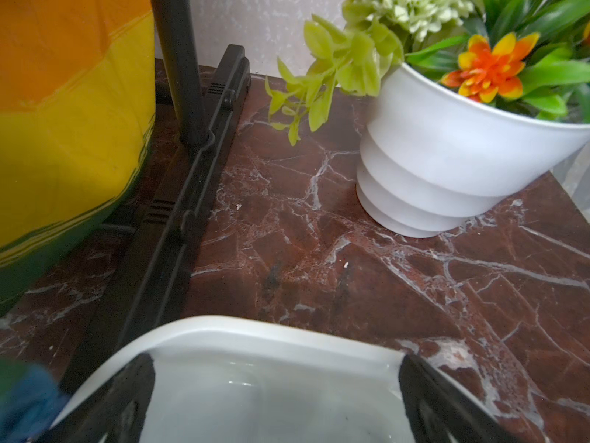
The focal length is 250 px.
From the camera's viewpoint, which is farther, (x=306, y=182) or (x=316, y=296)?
(x=306, y=182)

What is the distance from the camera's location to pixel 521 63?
0.415 feet

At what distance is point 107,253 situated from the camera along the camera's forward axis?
17.5cm

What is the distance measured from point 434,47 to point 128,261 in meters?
0.201

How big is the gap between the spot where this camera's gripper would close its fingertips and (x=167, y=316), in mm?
83

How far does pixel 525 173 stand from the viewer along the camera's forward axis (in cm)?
15.2

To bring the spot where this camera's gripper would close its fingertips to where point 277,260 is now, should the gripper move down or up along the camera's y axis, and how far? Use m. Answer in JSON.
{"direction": "up", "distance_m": 0.022}

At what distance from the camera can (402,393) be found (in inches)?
3.84

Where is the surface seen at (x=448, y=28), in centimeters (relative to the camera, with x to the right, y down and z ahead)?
(8.0, -9.5, 13.9)

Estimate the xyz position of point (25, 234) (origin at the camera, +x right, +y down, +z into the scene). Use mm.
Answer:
(-116, 5, 97)

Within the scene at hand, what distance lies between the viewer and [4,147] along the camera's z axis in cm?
7.9

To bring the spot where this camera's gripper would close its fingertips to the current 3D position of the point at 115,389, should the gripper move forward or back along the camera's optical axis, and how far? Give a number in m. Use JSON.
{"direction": "back", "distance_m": 0.025}

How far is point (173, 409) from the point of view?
0.121m

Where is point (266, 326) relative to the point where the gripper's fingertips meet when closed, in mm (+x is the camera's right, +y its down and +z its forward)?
(-5, -10, 8)

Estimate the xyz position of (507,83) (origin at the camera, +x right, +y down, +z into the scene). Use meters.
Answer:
(0.103, -0.063, 0.131)

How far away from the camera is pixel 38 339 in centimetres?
13.8

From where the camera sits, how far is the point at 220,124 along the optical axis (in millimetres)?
241

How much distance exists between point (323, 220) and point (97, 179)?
0.545 feet

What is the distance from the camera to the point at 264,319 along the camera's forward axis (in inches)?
6.59

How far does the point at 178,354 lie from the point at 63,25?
0.198 metres

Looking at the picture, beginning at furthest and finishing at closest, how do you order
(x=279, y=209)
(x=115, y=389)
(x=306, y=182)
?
1. (x=306, y=182)
2. (x=279, y=209)
3. (x=115, y=389)

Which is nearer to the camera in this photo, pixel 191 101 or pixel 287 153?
pixel 191 101

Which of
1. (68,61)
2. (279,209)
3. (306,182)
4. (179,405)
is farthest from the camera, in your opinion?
(306,182)

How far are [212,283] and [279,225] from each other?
0.071m

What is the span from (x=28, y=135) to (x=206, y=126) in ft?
0.401

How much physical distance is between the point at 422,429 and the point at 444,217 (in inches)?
5.56

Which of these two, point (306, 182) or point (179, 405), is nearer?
point (179, 405)
